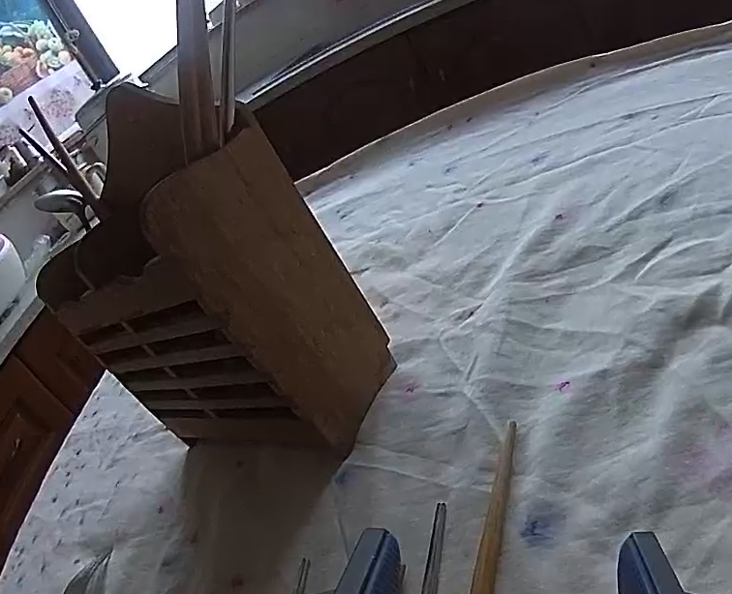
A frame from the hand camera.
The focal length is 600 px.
Q1. So how far is the point at x=100, y=49 from the point at x=488, y=136 in cm?
A1. 234.1 cm.

Q2. Nearer to camera: the point at x=100, y=49, or the point at x=488, y=136?
A2. The point at x=488, y=136.

Q3. The point at x=676, y=455 — depth in cm?
A3. 16.3 cm.

Q4. what is distance of the point at x=444, y=567 to the camera
(Unit: cm)
A4. 18.1 cm.

